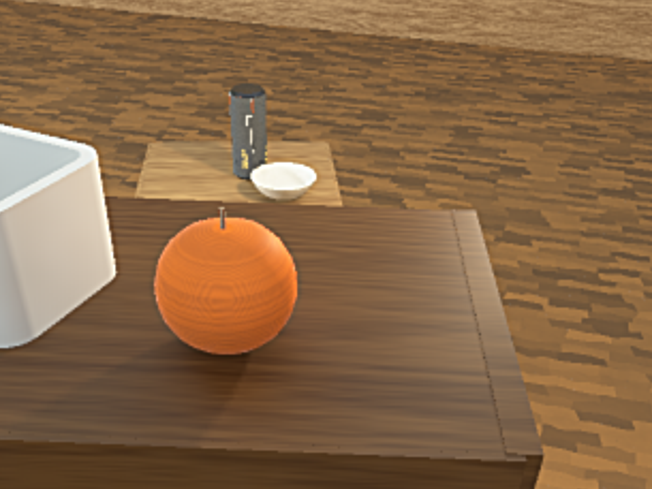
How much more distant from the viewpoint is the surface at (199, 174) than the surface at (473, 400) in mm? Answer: 845mm
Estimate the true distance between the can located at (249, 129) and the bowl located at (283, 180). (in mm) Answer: 91mm
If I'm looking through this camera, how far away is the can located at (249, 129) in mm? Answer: 1119mm
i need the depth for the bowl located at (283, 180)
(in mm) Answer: 1150mm
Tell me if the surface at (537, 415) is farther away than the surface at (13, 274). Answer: Yes
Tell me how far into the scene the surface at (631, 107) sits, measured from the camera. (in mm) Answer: 2509mm
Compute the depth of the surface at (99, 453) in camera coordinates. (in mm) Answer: 306mm
